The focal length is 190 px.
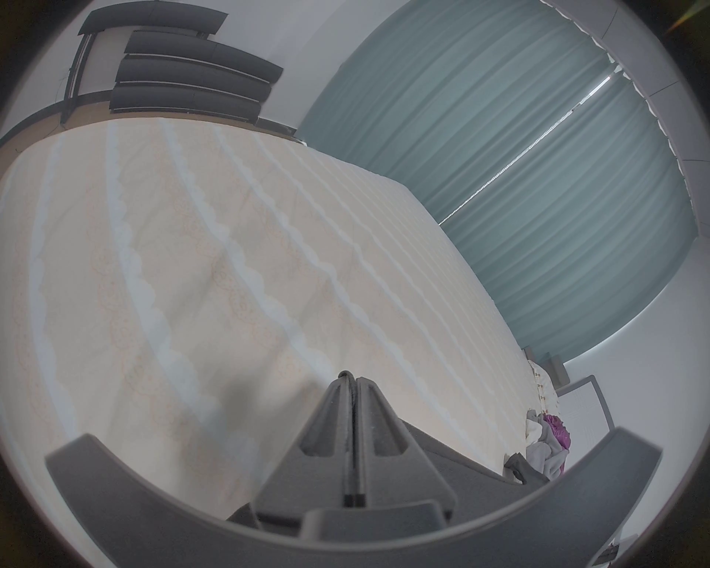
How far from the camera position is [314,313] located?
0.16m

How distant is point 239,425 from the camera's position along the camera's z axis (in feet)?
0.27

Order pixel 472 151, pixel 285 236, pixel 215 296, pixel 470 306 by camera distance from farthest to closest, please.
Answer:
pixel 472 151 → pixel 470 306 → pixel 285 236 → pixel 215 296

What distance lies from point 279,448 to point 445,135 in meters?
1.68

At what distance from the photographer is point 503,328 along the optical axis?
81.1cm

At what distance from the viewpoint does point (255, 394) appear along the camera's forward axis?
10.0cm

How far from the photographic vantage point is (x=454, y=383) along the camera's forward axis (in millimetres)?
248

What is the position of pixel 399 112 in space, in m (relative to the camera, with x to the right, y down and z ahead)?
(0.348, -1.347, 1.165)

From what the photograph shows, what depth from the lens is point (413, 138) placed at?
1.19 metres

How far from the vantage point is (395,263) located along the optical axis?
0.32 metres

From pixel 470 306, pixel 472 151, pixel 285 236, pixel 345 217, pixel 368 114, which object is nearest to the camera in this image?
pixel 285 236

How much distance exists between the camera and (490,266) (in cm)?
122.9

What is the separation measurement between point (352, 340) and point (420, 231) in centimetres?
53.7

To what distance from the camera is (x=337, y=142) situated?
5.015ft

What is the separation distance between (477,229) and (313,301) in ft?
4.71

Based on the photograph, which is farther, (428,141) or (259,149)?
(428,141)

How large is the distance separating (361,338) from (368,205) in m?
0.32

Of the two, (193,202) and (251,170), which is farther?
(251,170)

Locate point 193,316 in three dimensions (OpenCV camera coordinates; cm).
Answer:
(-10.1, 2.0, 9.8)

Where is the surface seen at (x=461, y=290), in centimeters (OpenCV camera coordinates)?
(32.9, 1.9, 54.8)

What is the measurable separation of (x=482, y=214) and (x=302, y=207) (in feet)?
4.54

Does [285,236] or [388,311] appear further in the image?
[388,311]

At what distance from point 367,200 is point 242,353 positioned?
1.323ft
